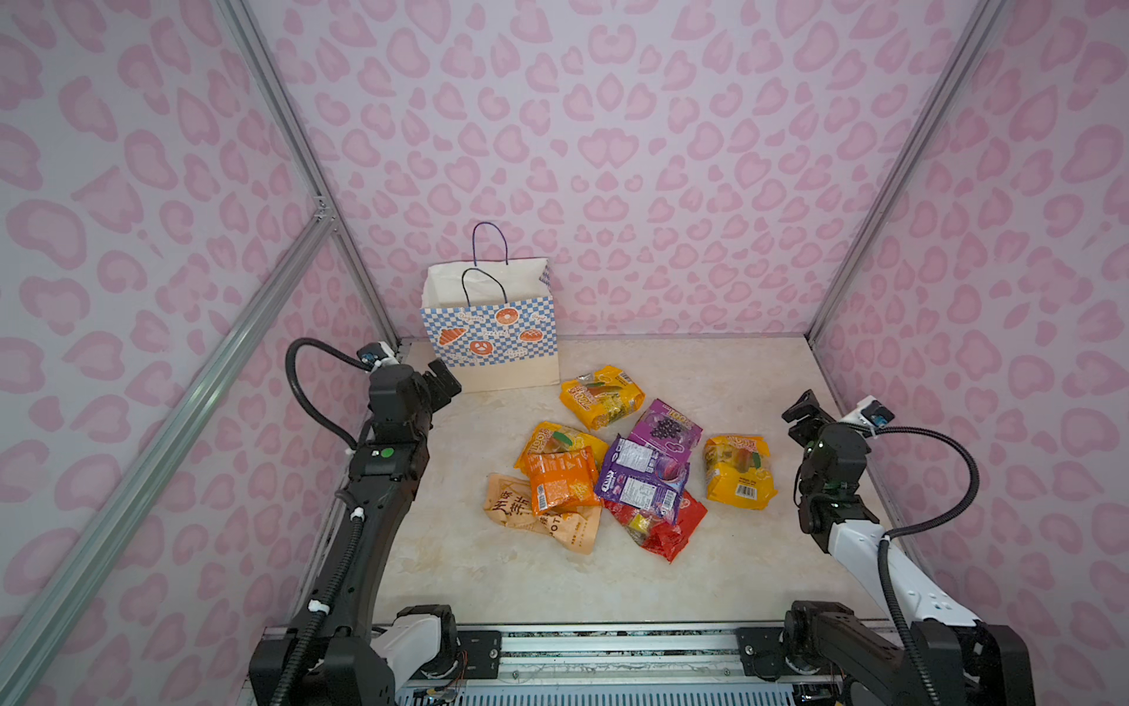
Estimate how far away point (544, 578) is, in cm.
83.5
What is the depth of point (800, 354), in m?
1.224
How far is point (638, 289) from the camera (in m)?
1.147
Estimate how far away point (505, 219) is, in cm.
99.4
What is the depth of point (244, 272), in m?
0.738
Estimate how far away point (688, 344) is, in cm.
122.7
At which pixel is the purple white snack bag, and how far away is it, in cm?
(634, 476), 87.9 cm
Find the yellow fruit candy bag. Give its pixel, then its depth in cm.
(546, 438), 95.9 cm
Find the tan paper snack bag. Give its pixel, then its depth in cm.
(507, 500), 86.5 cm
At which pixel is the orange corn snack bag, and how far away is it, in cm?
(560, 481), 85.3 cm
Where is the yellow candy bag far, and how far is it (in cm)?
(602, 396), 103.0 cm
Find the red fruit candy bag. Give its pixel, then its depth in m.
(664, 537), 0.840 m
